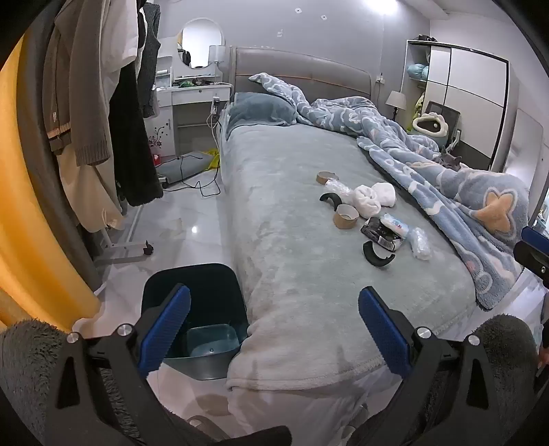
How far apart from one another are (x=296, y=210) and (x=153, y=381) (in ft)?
2.102

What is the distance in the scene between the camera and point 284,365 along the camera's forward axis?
0.189 metres

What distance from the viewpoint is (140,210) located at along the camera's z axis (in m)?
1.070

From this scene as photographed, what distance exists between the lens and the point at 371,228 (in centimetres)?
33.1

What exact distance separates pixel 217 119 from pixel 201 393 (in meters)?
1.736

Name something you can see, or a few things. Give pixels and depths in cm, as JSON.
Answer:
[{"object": "dark bin", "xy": [206, 309], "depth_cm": 56.1}]

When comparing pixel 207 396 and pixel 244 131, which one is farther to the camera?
pixel 244 131

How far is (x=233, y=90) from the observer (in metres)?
1.475

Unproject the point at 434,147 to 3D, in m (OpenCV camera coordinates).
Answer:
(1.170, -0.577, 1.111)

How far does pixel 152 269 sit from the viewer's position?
2.520 ft

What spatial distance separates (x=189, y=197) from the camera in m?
1.224

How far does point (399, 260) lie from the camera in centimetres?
28.8

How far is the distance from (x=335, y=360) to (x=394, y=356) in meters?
0.145

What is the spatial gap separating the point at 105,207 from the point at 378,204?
0.737m

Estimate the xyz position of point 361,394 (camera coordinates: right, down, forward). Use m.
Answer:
(0.103, 0.196, 0.173)

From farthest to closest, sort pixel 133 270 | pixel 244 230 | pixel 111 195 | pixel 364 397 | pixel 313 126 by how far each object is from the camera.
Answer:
pixel 313 126 > pixel 133 270 > pixel 111 195 > pixel 244 230 > pixel 364 397

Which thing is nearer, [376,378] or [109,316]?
[376,378]

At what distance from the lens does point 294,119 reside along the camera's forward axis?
3.747 ft
